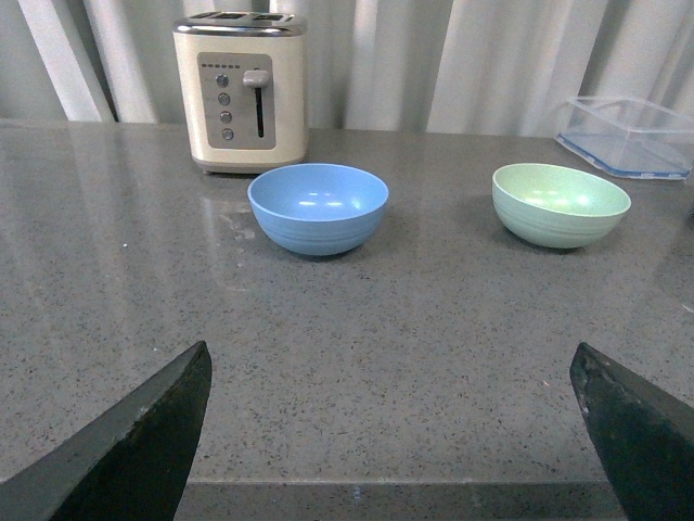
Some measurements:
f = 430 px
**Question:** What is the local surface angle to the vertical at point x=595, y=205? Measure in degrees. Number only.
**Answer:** 32

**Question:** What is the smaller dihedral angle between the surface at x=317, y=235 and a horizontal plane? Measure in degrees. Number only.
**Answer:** 73

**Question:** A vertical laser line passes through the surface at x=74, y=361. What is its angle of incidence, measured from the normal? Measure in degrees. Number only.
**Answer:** 0

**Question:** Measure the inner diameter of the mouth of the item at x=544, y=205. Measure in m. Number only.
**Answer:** 0.12

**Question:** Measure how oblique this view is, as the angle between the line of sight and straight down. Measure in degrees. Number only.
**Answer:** 58

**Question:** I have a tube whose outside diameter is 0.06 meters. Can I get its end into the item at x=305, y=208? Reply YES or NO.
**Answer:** YES.

